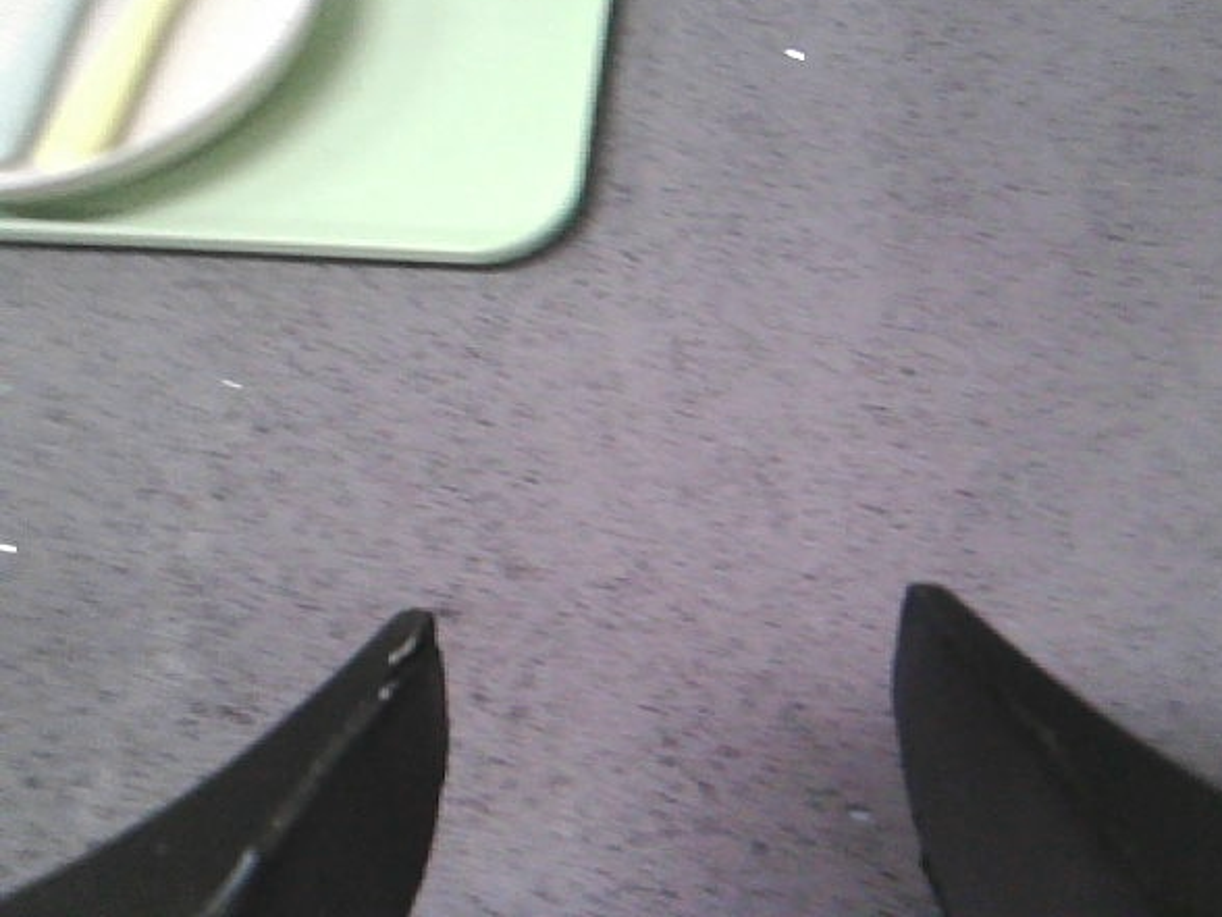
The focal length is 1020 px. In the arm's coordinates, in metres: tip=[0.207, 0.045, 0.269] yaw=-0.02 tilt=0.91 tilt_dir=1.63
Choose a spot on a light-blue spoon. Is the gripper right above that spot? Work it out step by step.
Light-blue spoon: pixel (34, 75)
Going straight down, the gripper lands at: (760, 863)
Gap right in the image ~ -0.263 m
Gap up in the image ~ 0.286 m
Image right, in the arm's axes = (cos(yaw), sin(yaw)) = (cos(-0.02), sin(-0.02)) = (1.000, -0.020)
Image up, in the arm's axes = (-sin(yaw), cos(yaw)) = (0.020, 1.000)
Move = gap right * image right + gap up * image up = -0.263 * (1.000, -0.020) + 0.286 * (0.020, 1.000) = (-0.257, 0.291) m
Target = tip + move = (0.207, 0.045) + (-0.257, 0.291) = (-0.050, 0.336) m
Length of the move = sqrt((-0.257)**2 + 0.291**2) = 0.388 m
Lined up (within 0.02 m)? 0.388 >= 0.02, so no
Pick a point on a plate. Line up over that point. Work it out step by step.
Plate: pixel (237, 32)
Going straight down, the gripper lands at: (760, 863)
Gap right in the image ~ -0.187 m
Gap up in the image ~ 0.306 m
Image right, in the arm's axes = (cos(yaw), sin(yaw)) = (cos(-0.02), sin(-0.02)) = (1.000, -0.020)
Image up, in the arm's axes = (-sin(yaw), cos(yaw)) = (0.020, 1.000)
Move = gap right * image right + gap up * image up = -0.187 * (1.000, -0.020) + 0.306 * (0.020, 1.000) = (-0.181, 0.310) m
Target = tip + move = (0.207, 0.045) + (-0.181, 0.310) = (0.026, 0.355) m
Length of the move = sqrt((-0.181)**2 + 0.310**2) = 0.359 m
Lined up to begin with (within 0.02 m)? 0.359 >= 0.02, so no
